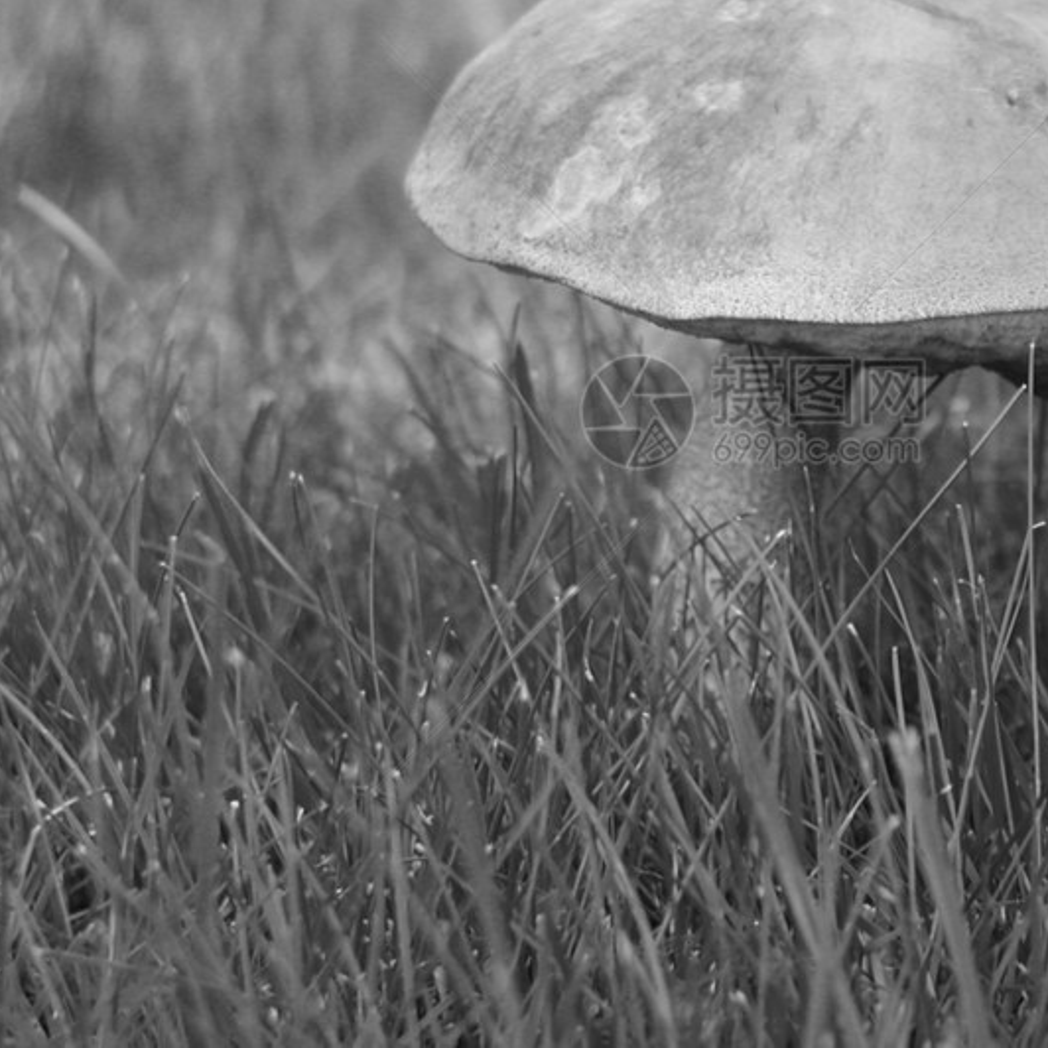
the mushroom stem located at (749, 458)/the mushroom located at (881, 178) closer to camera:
mushroom
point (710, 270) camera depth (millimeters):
290
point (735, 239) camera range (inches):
11.5
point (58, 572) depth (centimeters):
33.6
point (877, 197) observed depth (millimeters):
292
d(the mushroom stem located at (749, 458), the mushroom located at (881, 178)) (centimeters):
7.6
